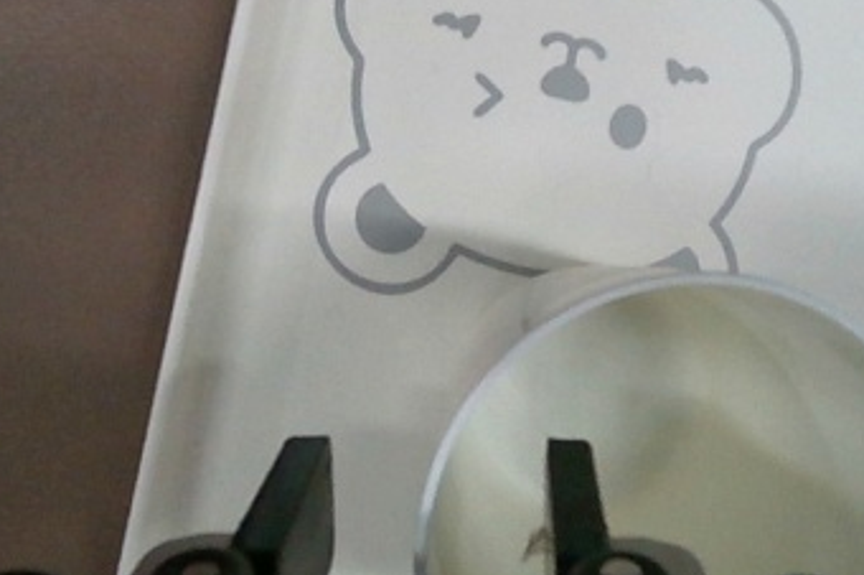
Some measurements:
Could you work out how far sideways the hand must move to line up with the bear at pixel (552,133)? Right 23 millimetres.
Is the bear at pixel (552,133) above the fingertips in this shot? Yes.
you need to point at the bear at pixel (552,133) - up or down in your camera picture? Up.
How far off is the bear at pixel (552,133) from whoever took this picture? Roughly 214 millimetres.
